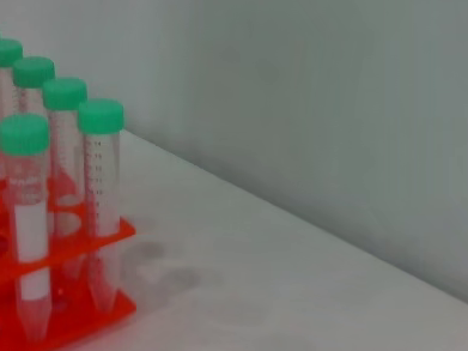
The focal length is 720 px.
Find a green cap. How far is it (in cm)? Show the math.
Pixel: (22, 133)
Edges: (23, 114), (23, 155)
Apparent size = 155 − 114 = 41 px
Actual size ≈ 1.9 cm
Depth = focal length × actual size / apparent size = 720 × 1.9 / 41 = 33.4 cm
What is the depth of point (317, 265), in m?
0.46
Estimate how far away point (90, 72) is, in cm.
63.6
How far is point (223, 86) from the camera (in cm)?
53.2
